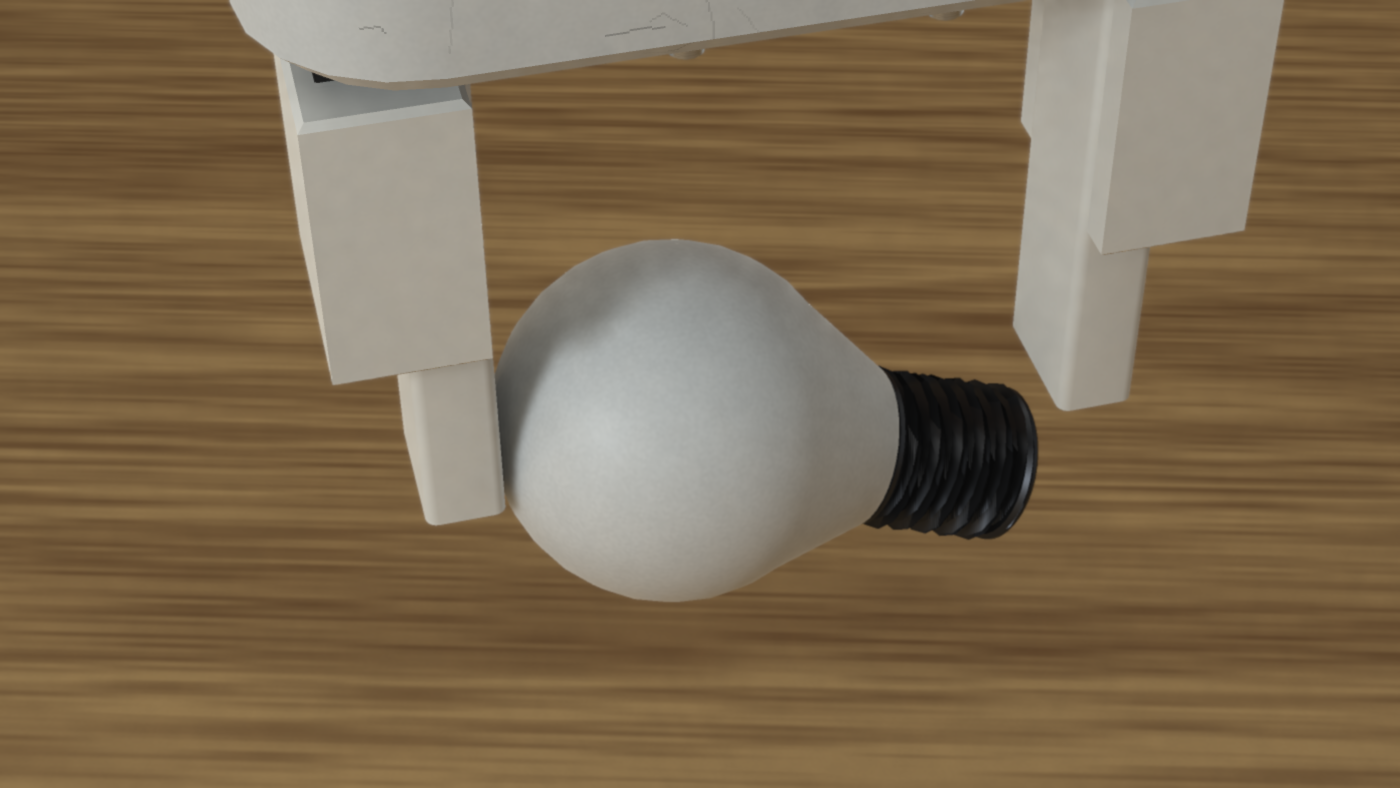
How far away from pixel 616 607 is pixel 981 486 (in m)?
0.129

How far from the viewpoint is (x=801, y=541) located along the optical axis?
1.223 ft

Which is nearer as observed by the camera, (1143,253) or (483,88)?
(1143,253)

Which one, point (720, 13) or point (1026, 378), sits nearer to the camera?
point (720, 13)

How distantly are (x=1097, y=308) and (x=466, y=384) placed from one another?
0.311 ft

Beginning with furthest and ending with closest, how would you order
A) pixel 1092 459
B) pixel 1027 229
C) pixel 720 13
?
pixel 1092 459 > pixel 1027 229 > pixel 720 13

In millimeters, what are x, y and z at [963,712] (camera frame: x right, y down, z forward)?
(50, 60, 473)

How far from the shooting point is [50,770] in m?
0.457

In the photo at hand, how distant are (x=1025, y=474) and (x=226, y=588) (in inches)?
7.35

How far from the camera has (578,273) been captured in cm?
37.0

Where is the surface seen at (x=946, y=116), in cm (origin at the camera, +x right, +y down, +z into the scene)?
(6.8, -7.7, 69.3)

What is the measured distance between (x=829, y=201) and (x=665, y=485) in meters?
0.304

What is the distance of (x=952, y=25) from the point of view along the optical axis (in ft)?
2.448

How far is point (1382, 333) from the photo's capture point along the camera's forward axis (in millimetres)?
594

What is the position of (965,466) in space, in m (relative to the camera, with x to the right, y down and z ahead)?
(0.041, 0.011, 0.389)

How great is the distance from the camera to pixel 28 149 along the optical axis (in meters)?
0.672

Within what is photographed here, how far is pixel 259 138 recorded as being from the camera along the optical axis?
0.679m

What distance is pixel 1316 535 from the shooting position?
52.3 cm

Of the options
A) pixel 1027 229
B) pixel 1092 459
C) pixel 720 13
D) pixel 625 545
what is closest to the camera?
pixel 720 13

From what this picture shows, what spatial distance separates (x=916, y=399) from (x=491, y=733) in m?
0.122

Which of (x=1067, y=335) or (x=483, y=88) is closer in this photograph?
(x=1067, y=335)

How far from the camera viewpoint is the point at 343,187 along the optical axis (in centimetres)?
31.6

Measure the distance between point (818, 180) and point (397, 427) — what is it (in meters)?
0.156
